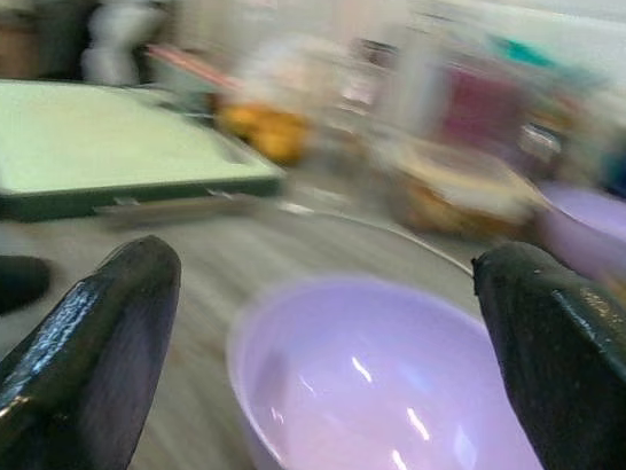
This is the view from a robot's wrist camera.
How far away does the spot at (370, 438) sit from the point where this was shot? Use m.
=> 0.224
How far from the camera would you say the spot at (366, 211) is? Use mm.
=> 515
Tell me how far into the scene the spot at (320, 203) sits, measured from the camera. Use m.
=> 0.486
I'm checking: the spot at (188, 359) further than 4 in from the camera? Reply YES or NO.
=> YES
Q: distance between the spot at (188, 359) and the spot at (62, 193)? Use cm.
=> 19.8
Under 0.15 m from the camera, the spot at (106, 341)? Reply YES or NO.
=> YES
